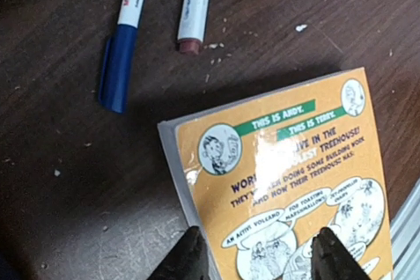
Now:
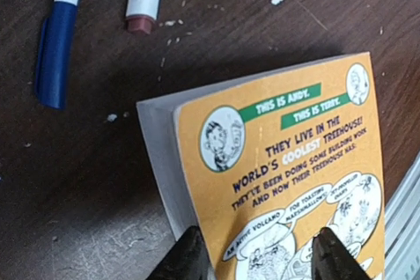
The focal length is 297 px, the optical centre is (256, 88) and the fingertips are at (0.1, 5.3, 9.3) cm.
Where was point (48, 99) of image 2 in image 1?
[112, 104]
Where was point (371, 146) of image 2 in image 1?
[370, 153]
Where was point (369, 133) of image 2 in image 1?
[367, 141]
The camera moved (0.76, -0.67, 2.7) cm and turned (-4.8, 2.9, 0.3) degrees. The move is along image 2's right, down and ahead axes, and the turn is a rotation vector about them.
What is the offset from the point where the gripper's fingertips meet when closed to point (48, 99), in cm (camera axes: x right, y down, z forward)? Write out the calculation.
Match in image 1: (112, 104)
Lens distortion: too large to triangulate
Depth ≈ 9.5 cm
Right of the camera ≈ -8.0 cm
Down from the camera ≈ 0.4 cm
Offset = (right, down, depth) - fingertips = (-8.0, 0.4, 9.5) - (0.1, 5.3, 9.3) = (-8.1, -4.9, 0.2) cm
Would closing now pinch that exact spot? no
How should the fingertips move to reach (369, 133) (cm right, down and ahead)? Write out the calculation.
Match in image 1: (367, 141)
Lens distortion: too large to triangulate
Depth ≈ 16.2 cm
Right of the camera ≈ 6.5 cm
Down from the camera ≈ 2.6 cm
Offset = (right, down, depth) - fingertips = (6.5, 2.6, 16.2) - (0.1, 5.3, 9.3) = (6.4, -2.7, 6.9) cm
Would closing now pinch that exact spot? no
